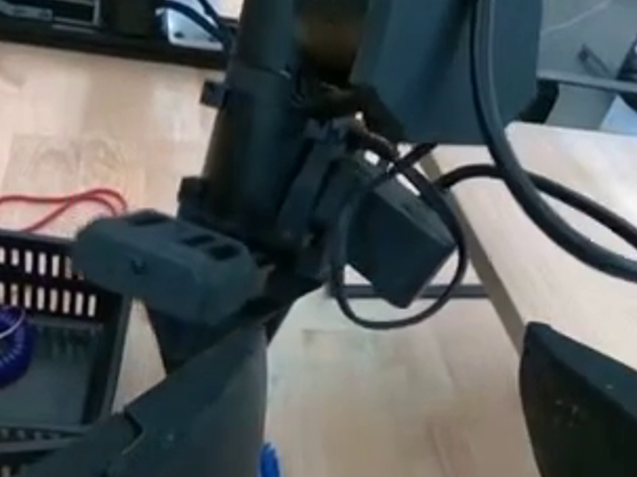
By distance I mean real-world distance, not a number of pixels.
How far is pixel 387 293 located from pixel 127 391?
16.7 centimetres

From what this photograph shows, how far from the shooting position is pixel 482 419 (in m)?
0.42

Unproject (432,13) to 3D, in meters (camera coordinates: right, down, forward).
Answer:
(0.033, -0.065, 0.195)

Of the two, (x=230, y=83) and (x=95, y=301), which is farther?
(x=95, y=301)

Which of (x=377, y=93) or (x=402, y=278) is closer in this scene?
(x=377, y=93)

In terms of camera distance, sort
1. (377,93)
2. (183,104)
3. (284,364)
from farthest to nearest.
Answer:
(183,104), (284,364), (377,93)

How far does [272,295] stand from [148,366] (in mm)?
141

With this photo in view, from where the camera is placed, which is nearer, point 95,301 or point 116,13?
point 95,301

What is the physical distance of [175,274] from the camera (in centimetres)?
21.5

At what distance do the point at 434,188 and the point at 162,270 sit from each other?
0.12 m

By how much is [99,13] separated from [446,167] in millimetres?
398

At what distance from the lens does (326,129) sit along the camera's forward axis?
10.41 inches

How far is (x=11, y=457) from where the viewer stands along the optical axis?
276 mm

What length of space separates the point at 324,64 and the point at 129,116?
13.87 inches

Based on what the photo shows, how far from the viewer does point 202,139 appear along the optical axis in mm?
552

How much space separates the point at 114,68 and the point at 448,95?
45.8 cm

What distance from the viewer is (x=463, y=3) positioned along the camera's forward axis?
0.654 feet

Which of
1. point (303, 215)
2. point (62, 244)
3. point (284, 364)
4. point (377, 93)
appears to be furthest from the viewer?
point (284, 364)

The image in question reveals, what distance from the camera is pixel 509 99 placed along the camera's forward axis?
8.43 inches

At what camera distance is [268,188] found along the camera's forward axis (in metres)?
0.27

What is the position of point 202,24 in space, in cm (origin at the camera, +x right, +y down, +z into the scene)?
(-10.3, -19.1, 60.7)

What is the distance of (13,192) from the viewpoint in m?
0.46

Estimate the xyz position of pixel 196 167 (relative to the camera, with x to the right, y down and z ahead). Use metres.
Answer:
(-0.094, -0.055, 0.525)
